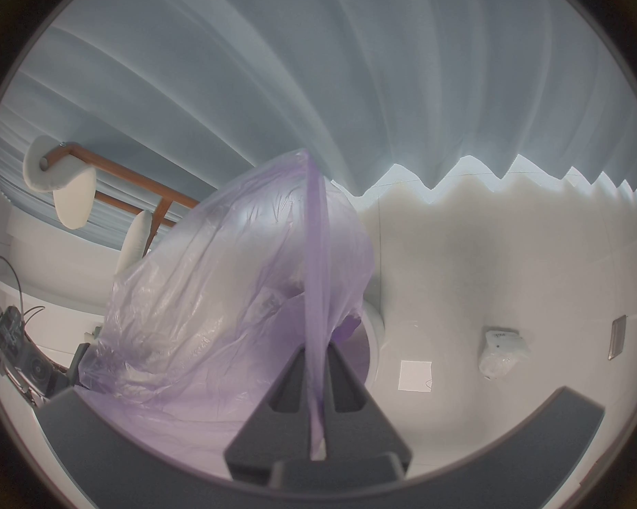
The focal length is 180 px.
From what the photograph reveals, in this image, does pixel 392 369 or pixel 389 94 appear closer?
pixel 389 94

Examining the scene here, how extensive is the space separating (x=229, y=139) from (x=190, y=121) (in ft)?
0.56

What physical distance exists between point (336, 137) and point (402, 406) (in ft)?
2.04

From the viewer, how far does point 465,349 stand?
29.8 centimetres

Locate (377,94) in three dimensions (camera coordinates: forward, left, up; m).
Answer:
(0.270, -0.117, 0.321)

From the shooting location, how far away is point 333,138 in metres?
0.30

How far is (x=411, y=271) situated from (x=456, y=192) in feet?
0.84

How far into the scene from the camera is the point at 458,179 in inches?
15.65

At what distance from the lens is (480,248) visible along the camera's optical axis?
337 mm

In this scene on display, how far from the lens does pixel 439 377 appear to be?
1.008 ft

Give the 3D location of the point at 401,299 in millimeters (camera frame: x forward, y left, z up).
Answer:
(406, -204, -111)

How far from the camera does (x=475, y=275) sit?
33.0 centimetres

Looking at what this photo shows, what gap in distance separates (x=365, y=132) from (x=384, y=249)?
293 millimetres

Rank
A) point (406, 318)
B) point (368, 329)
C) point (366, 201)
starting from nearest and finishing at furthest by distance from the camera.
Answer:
point (368, 329)
point (406, 318)
point (366, 201)

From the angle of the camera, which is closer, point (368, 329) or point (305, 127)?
point (368, 329)

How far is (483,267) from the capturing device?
32.4 centimetres

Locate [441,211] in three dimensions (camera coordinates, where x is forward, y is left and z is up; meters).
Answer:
(0.407, -0.327, 0.115)

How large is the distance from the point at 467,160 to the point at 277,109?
53.6cm

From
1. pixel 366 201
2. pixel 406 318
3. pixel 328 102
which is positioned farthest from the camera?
pixel 366 201

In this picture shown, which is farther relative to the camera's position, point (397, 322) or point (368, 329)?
point (397, 322)

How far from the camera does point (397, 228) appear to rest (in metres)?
0.46

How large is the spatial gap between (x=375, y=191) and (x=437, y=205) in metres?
0.19

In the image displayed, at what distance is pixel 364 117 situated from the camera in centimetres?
30.4
